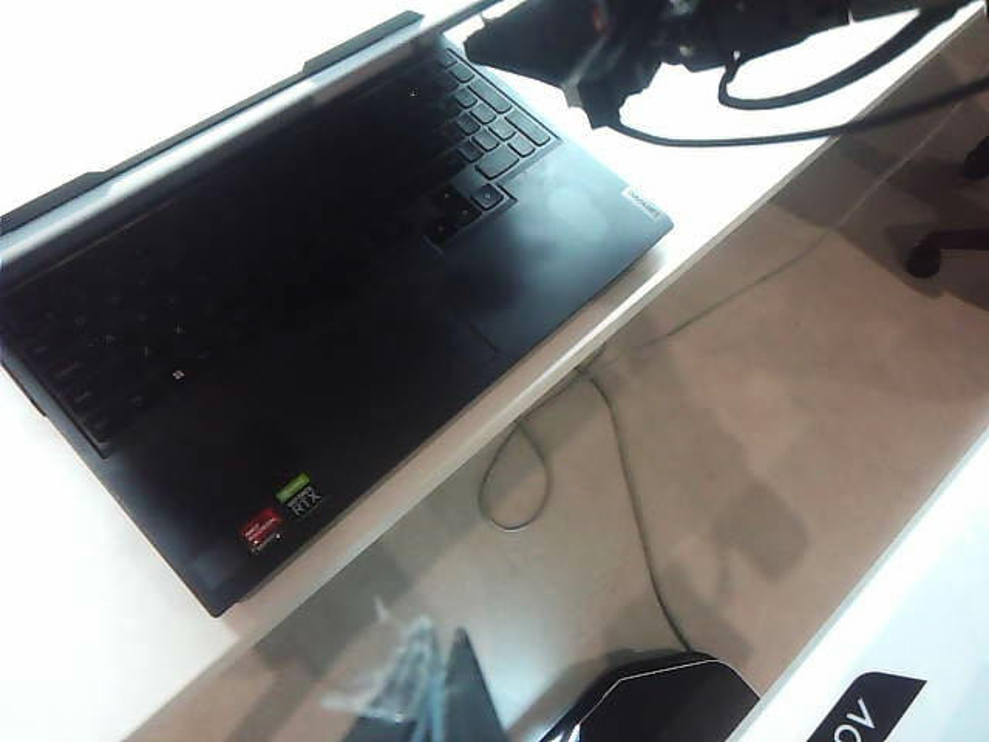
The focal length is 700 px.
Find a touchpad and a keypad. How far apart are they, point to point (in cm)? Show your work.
Touchpad: pixel (385, 364), depth: about 39.0 cm
Keypad: pixel (231, 294), depth: about 39.7 cm
Offset in the image plane: about 9.6 cm
Depth offset = 39.7 - 39.0 = 0.7 cm
Straight-line distance = sqrt(offset in the image plane^2 + depth offset^2) = sqrt(9.6^2 + 0.7^2) = 9.6 cm
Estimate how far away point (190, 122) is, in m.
0.48
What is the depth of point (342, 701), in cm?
99.7
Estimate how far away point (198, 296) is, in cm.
39.3
